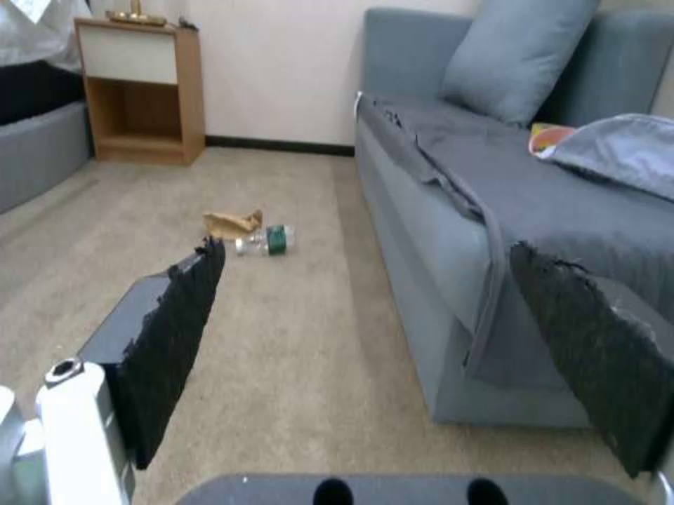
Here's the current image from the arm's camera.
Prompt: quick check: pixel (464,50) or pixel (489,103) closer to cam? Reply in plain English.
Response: Pixel (489,103) is in front.

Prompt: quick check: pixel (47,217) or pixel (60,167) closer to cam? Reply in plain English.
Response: Pixel (47,217) is closer to the camera.

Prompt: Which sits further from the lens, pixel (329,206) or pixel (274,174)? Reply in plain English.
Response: Pixel (274,174), by depth.

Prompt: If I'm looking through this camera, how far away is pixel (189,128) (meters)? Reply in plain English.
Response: Depth: 1.61 m.

